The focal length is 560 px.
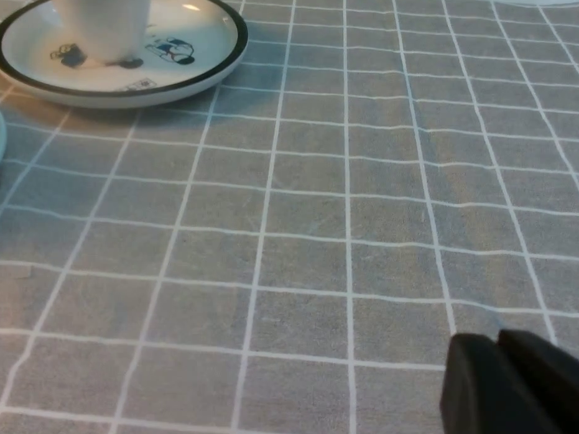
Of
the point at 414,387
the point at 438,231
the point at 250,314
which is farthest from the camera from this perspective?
the point at 438,231

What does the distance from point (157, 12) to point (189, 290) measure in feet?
0.997

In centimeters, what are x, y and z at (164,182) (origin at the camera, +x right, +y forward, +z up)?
(-7.4, 33.6, 2.1)

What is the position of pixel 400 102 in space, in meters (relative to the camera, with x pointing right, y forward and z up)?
(0.081, 0.417, 0.084)

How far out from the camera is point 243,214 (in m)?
0.320

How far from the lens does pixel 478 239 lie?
1.030ft

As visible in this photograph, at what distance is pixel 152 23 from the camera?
1.567 ft

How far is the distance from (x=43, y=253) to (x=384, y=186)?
7.67 inches

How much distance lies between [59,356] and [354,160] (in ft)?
0.681

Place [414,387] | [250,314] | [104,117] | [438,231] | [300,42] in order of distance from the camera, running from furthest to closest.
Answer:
[300,42] > [104,117] > [438,231] > [250,314] > [414,387]

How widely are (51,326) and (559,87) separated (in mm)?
399

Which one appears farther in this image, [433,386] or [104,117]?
[104,117]

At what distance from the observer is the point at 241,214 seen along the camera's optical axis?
319mm

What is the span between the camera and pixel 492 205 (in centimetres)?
33.5

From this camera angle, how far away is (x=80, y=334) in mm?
255

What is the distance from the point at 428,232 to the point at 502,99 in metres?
0.169

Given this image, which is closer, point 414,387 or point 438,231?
point 414,387

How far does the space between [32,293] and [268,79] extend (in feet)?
0.789

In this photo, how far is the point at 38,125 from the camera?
0.372 m

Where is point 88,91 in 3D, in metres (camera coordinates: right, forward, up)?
(-0.140, 0.395, 0.088)

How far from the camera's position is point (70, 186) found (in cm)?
32.9

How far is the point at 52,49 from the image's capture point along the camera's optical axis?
43.8 centimetres

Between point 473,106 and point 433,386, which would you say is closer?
point 433,386
